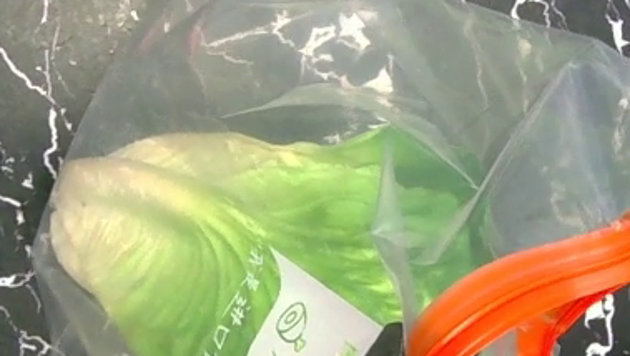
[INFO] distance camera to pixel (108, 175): 317 mm.
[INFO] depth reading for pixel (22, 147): 321 mm.
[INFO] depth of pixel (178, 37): 334 mm.
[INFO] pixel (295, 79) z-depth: 351 mm.
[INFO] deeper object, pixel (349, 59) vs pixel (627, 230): Pixel (349, 59).
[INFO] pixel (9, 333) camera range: 327 mm.
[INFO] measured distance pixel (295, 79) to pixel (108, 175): 95 mm.
